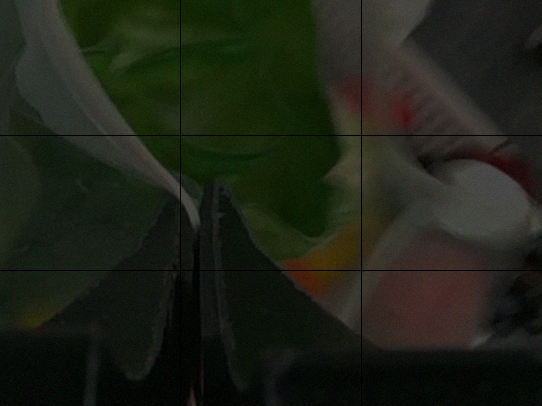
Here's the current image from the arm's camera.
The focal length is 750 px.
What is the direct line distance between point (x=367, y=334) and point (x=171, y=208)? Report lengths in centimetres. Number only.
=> 30.4
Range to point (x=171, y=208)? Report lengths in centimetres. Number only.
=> 13.4
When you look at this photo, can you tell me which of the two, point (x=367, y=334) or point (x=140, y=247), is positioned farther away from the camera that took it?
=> point (x=367, y=334)
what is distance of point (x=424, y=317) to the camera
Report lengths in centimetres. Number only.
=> 40.8
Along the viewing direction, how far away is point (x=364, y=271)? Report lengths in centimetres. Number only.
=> 43.2
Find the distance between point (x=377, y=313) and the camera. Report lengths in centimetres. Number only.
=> 41.6
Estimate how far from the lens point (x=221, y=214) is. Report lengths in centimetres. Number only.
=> 12.9
